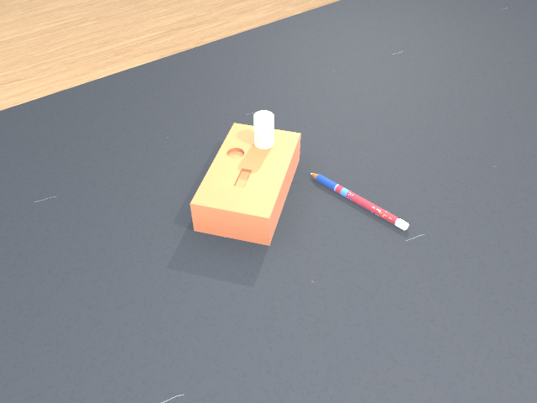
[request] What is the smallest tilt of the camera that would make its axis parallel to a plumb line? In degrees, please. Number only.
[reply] 46
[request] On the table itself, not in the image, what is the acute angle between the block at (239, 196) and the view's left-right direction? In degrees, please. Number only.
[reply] 75
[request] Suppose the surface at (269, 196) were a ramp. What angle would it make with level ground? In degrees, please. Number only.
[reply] 0
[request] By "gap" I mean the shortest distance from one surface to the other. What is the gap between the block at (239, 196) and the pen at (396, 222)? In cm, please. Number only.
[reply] 2
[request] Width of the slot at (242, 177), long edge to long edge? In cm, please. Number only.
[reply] 1
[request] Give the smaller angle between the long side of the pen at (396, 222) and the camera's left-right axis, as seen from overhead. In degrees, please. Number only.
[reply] 42
